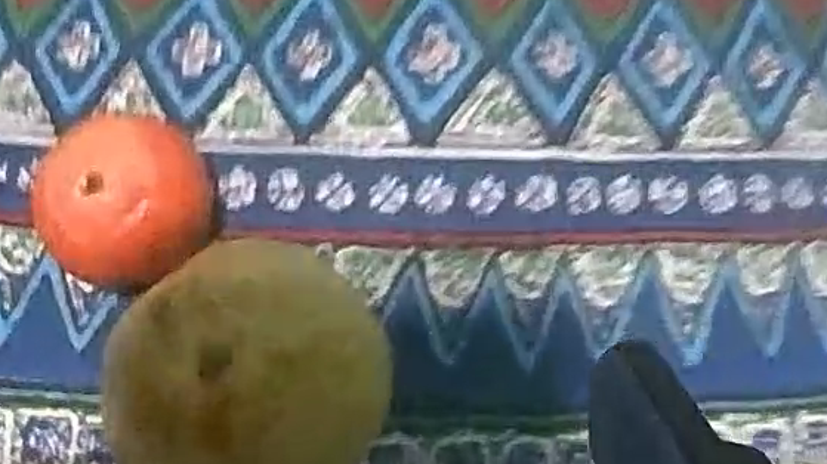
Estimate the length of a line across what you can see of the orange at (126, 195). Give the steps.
Real span ≈ 4.5 cm
Opposite edges: (46, 249), (198, 148)
Span in the image = √((198 - 46)² + (249 - 148)²) = 182 px
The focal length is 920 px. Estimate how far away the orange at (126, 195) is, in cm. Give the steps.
Depth = focal length · real span / span in the image = 920 · 4.5 / 182 = 22.7 cm
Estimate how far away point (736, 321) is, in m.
0.234
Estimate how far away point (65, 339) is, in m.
0.239
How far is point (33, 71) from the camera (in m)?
0.272
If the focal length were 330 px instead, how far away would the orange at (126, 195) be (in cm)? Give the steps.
Depth = focal length · real span / span in the image = 330 · 4.5 / 182 = 8.2 cm
